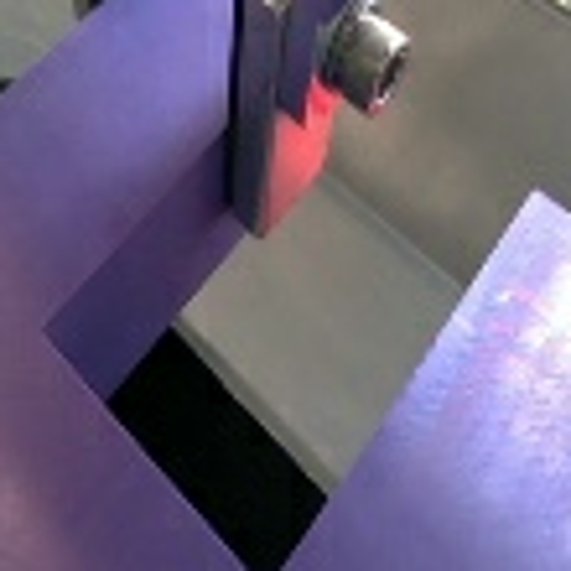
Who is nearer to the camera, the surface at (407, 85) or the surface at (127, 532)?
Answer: Closer: the surface at (127, 532)
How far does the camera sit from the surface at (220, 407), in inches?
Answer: About 5.7 in from the camera.
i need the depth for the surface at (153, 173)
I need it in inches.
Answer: That's 7.0 in.
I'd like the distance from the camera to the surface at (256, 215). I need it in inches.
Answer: About 7.7 in from the camera.
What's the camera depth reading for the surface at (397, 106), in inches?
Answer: Maybe 22.5 in.
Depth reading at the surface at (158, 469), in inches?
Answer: 5.8 in from the camera.
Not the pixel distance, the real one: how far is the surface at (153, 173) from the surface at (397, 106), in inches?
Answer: Around 16.3 in, point to point.
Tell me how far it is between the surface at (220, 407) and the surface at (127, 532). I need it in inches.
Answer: Roughly 0.9 in.
